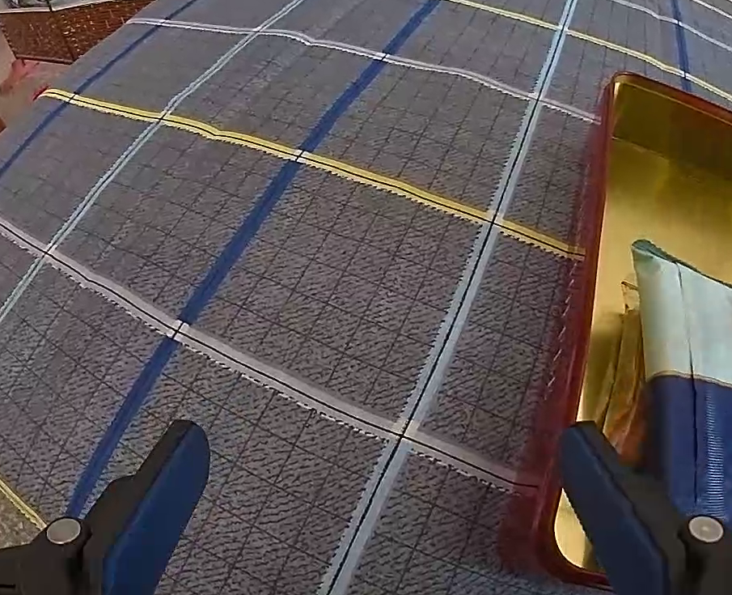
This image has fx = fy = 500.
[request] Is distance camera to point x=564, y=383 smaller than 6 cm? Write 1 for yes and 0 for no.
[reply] 0
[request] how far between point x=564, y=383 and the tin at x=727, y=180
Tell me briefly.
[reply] Somewhere around 20.7 cm.
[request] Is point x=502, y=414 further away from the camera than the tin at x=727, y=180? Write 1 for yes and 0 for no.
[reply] 0
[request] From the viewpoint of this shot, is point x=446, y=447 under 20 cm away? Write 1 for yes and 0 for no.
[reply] 1
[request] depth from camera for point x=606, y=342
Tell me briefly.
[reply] Somewhere near 19.2 cm.
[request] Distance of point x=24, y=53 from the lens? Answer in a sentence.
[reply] Point x=24, y=53 sits about 140.9 cm away.
